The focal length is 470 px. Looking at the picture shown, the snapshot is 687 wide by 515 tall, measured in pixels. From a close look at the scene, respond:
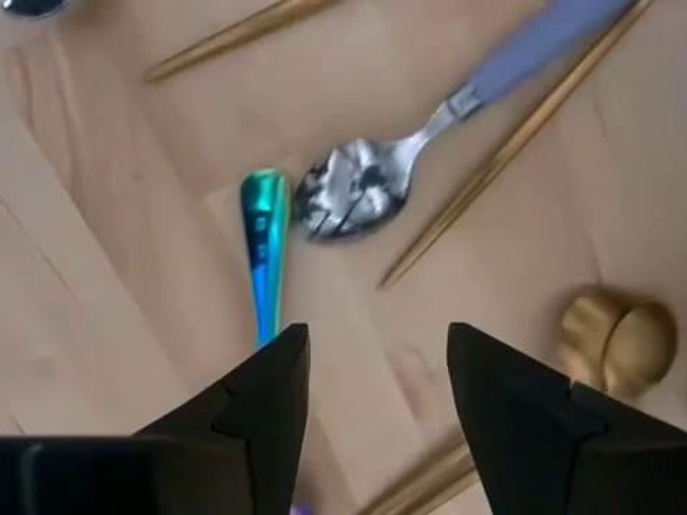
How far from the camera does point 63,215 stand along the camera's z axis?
0.192 metres

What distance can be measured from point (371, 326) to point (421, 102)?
0.302ft

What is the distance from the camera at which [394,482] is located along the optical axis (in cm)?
22.1

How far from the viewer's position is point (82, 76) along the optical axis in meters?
0.174

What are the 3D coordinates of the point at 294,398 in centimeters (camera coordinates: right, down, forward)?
(-0.9, 2.5, 8.2)

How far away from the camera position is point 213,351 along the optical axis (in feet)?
0.677

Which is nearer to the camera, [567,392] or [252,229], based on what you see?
[567,392]

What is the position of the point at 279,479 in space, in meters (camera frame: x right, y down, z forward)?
(-0.010, 0.036, 0.074)

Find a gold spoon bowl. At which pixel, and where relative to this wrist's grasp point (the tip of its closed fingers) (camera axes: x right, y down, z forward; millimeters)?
(617, 336), offset (96, 12, 70)

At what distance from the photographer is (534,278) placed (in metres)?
0.186

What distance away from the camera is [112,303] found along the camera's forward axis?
20.3cm

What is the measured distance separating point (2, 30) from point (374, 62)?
0.457ft

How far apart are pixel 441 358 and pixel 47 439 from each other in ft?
0.589

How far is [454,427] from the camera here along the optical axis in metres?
0.209

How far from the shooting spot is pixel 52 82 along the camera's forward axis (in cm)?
17.5

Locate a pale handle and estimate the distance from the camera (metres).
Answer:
(517, 60), 0.154 metres

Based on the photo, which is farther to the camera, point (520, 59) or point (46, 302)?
point (46, 302)

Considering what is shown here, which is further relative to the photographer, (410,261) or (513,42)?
(410,261)

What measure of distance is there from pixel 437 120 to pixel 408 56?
2.5 cm
